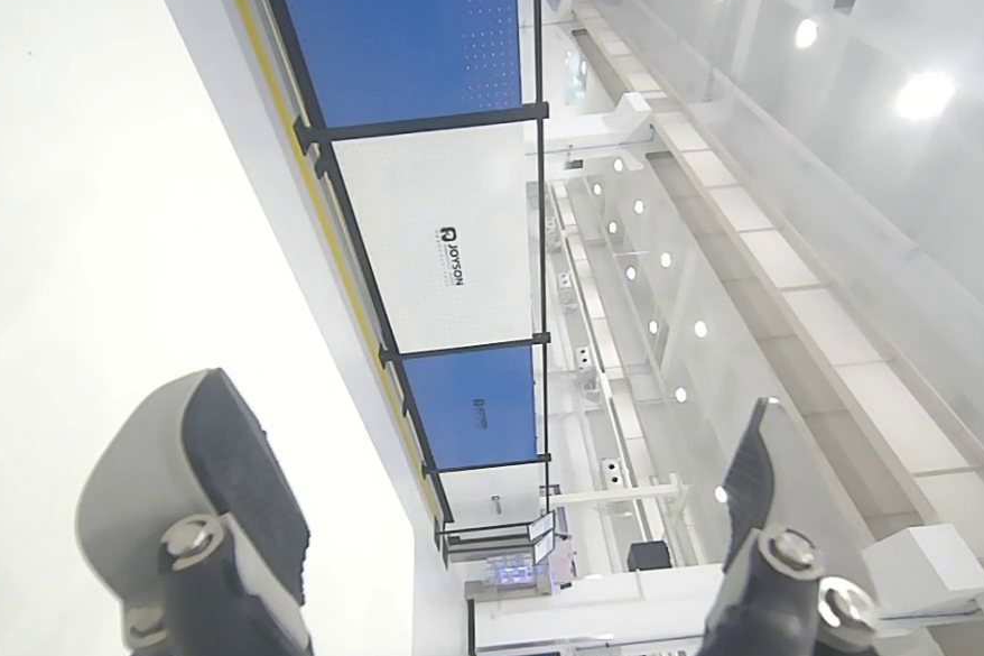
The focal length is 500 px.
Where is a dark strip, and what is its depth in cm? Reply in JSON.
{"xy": [538, 108], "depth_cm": 167.8}
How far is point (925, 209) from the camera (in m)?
3.116
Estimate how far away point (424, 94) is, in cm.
164.5
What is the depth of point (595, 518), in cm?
464.2
